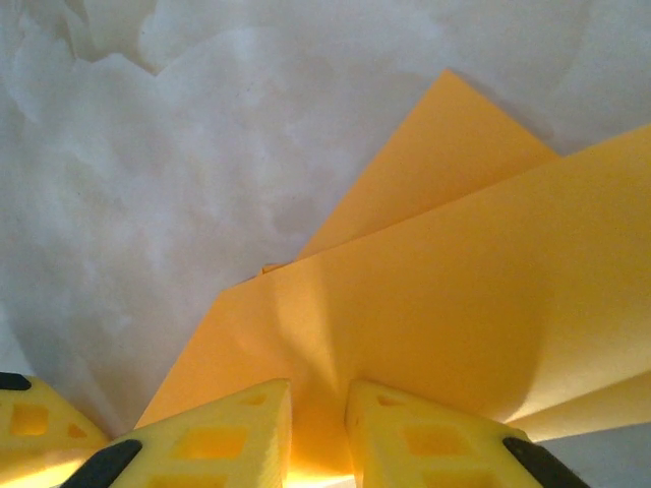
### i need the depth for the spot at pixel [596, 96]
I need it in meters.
Around 0.064 meters

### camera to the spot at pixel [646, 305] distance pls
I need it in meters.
Around 0.063 meters

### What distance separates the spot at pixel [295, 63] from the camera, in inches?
Around 3.4 inches

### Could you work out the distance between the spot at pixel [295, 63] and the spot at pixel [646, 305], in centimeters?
Around 8.0 centimeters

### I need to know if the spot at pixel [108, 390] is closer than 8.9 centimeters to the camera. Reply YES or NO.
NO

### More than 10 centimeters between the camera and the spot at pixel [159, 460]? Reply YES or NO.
NO

